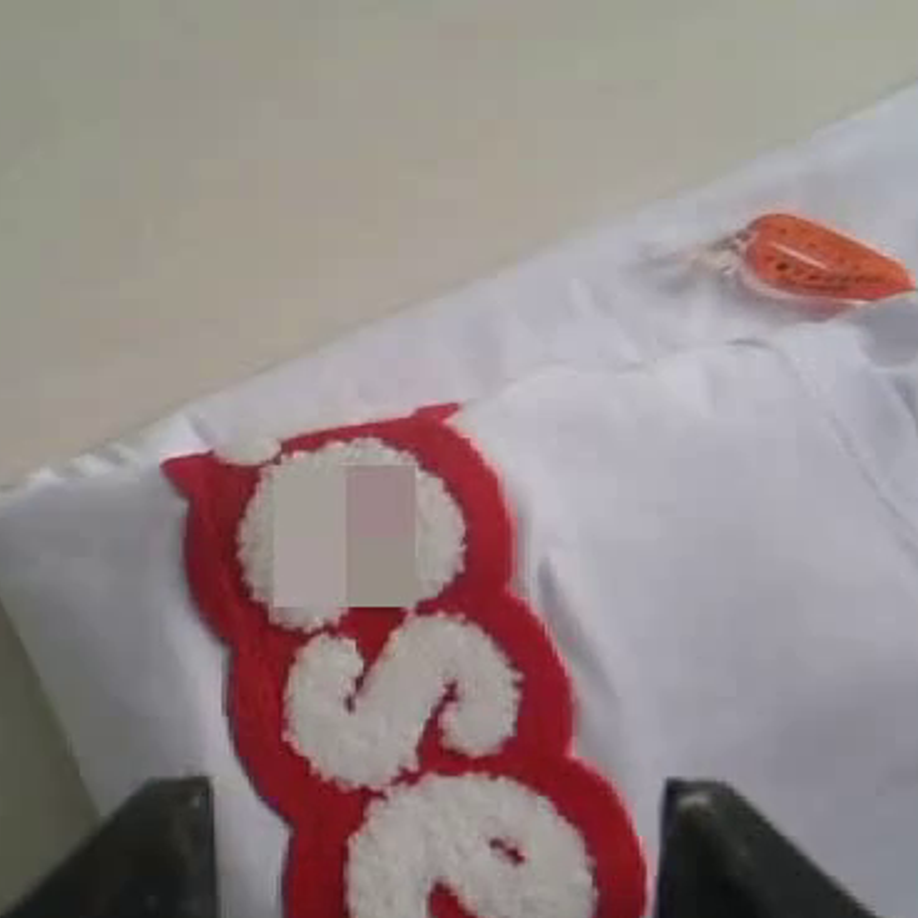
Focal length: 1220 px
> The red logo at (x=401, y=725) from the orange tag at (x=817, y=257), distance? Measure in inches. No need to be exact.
8
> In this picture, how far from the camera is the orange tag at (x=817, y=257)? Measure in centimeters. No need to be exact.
36
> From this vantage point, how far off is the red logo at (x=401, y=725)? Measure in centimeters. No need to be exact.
24
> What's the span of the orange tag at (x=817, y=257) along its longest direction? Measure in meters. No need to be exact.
0.05
